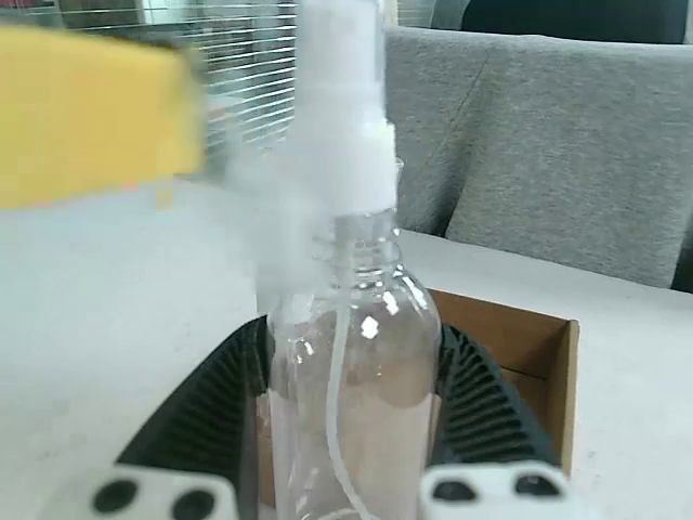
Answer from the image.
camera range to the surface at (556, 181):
43.8 cm
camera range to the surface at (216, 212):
59.2 cm
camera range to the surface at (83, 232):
53.7 cm
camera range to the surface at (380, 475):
12.3 cm
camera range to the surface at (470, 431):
9.0 cm
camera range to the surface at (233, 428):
9.2 cm
